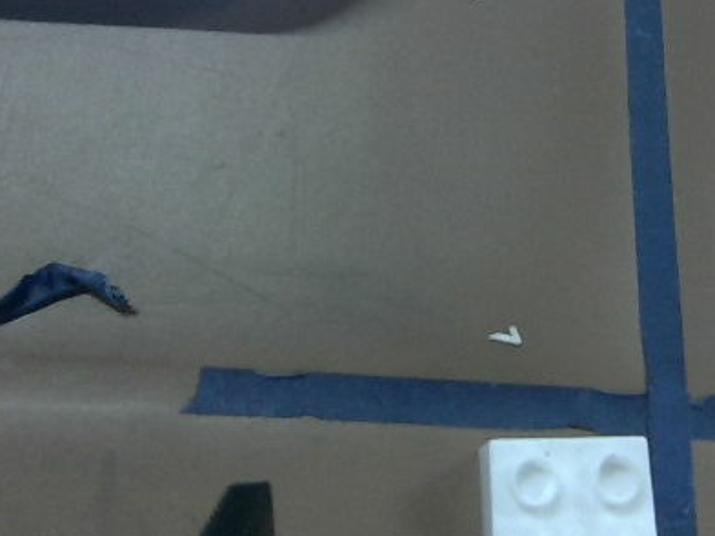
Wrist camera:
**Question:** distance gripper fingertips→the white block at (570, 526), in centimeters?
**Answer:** 1.1 centimeters

